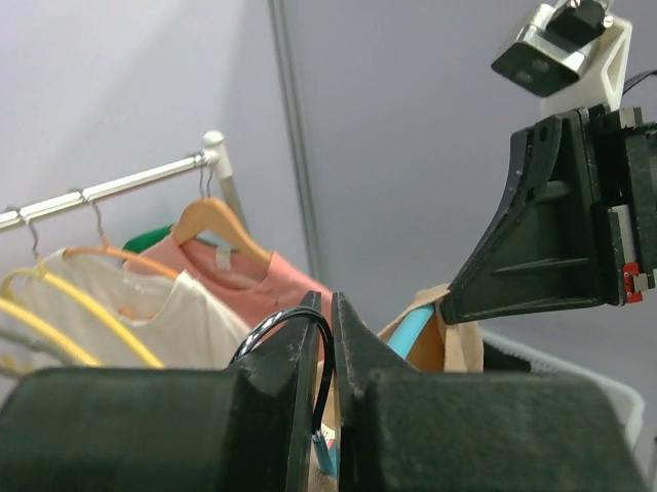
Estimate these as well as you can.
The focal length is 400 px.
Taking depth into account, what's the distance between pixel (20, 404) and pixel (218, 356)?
44.8cm
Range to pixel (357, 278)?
101.8cm
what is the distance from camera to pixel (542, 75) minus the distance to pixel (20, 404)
18.6cm
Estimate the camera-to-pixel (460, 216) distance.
76.5cm
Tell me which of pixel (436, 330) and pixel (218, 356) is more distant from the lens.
Pixel (218, 356)
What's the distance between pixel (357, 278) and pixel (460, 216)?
33.9cm
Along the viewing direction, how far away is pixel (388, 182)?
84.4cm
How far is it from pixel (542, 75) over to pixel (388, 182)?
62.6cm
